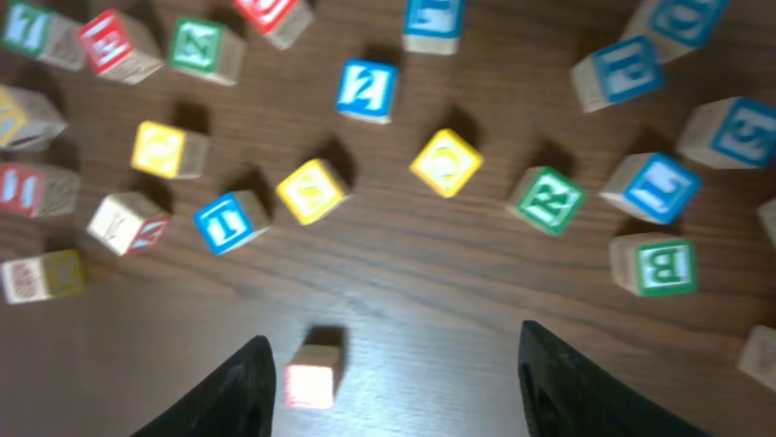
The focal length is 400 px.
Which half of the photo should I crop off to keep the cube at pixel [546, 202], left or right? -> left
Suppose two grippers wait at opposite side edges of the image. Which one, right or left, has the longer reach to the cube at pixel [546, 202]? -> left
